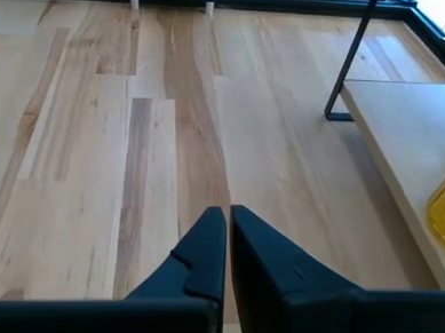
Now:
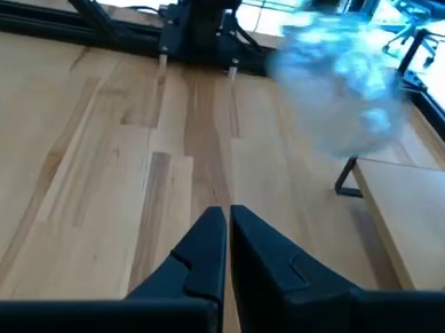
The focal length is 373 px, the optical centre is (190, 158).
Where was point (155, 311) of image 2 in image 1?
on the gripper
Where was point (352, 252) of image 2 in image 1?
[345, 175]
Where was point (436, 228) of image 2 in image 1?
[429, 140]
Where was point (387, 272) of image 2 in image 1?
[383, 195]
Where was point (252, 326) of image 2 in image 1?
on the gripper
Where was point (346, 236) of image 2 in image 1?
[338, 160]
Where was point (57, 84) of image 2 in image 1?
[25, 40]
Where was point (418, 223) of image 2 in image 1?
[410, 138]
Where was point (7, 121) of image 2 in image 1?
out of view
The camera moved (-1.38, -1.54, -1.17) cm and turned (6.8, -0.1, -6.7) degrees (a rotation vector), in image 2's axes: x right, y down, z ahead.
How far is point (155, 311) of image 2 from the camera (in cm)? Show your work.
Same point in image 1: it moves with the camera, so can't triangulate
Estimated depth ~ 3.5 cm
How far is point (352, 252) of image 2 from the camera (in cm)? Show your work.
Same point in image 1: (345, 175)
Lens distortion: small
Corrected for the turn = (345, 175) rotated by (-6.8, 0.1, 6.7) degrees = (342, 238)
Shift in y = 238 - 252 = -14 px
Pixels from centre = 238 - 158 = 80 px
Depth = (focal length * move down - pixels from centre * move ahead) / shift = (373 * (-1.54) - 80 * (-1.17)) / (-14) = (-574.42 - (-93.6)) / (-14) = -480.82 / (-14) = 34.3 cm
